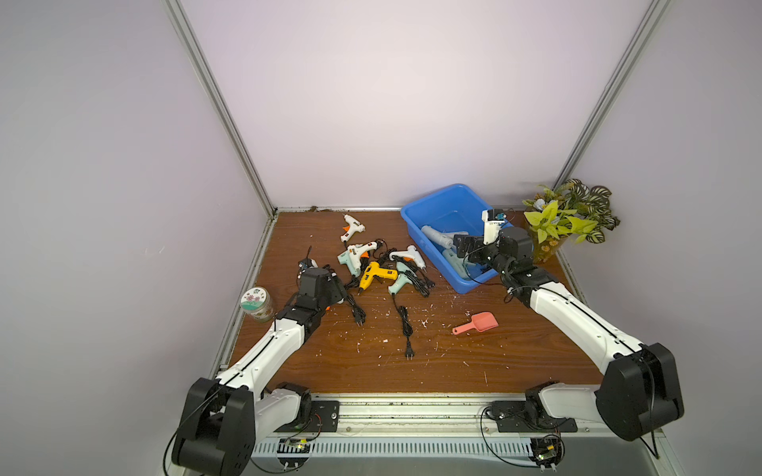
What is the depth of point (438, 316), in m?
0.94
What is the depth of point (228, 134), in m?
0.96
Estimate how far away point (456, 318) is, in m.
0.93
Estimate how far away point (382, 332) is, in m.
0.90
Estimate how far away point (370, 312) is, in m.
0.95
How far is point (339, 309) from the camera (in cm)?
94.7
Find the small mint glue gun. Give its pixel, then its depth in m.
(403, 279), 0.997 m
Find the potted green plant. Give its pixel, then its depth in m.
(550, 215), 0.872 m
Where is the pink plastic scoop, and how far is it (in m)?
(485, 320), 0.912 m
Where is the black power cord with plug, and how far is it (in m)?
(407, 329), 0.897 m
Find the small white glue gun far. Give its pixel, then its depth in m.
(354, 225), 1.172 m
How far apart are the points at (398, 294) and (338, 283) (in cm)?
25.1
